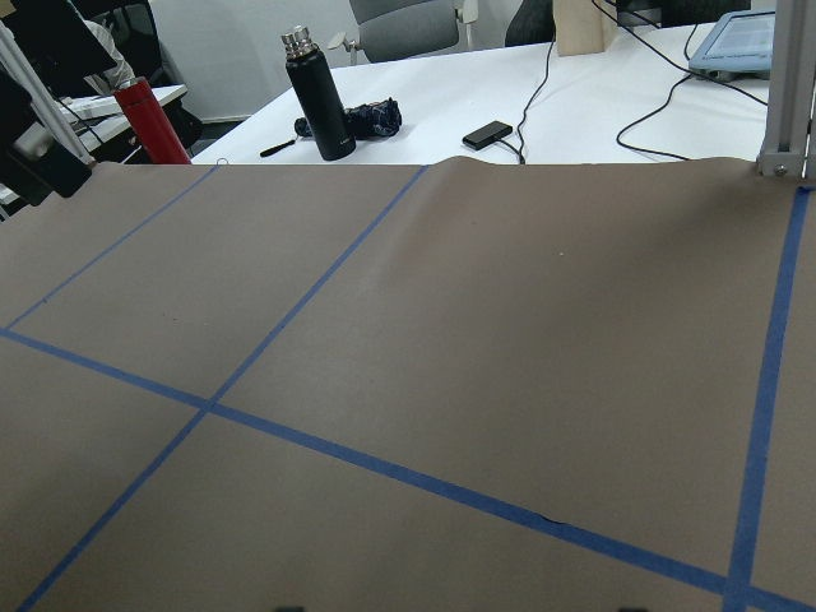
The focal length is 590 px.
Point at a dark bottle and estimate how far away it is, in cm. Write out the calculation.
Location: (307, 66)
Edges: (293, 29), (340, 157)
Size in pixels = √((340 − 293)² + (157 − 29)²) = 136 px
Real size ≈ 22.8 cm
Distance from the camera = focal length × real size / size in pixels = 590 × 22.8 / 136 = 98.9 cm
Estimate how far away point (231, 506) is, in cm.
41.5
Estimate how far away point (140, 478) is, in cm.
46.2
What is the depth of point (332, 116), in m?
1.056
